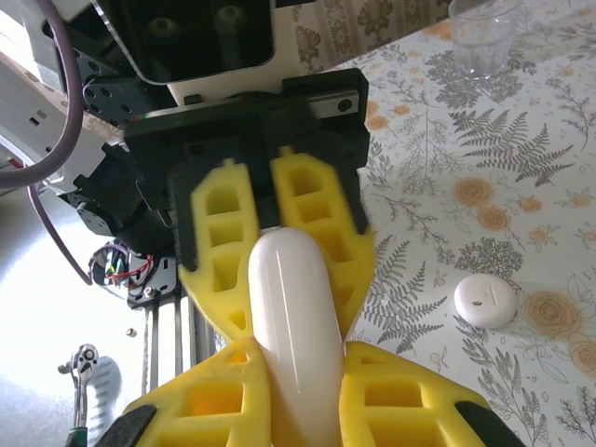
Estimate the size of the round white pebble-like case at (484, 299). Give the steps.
Actual size ≈ 4.7 cm
Opposite edges: (478, 327), (491, 275)
Size in the image = √((491 - 478)² + (327 - 275)²) = 54 px
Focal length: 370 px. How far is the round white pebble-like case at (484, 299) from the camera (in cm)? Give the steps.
Distance = focal length × actual size / size in the image = 370 × 4.7 / 54 = 32.2 cm
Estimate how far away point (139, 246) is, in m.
0.462
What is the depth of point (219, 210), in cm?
12.4
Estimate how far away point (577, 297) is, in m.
0.306
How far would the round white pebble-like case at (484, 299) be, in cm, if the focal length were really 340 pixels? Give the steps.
Distance = focal length × actual size / size in the image = 340 × 4.7 / 54 = 29.6 cm
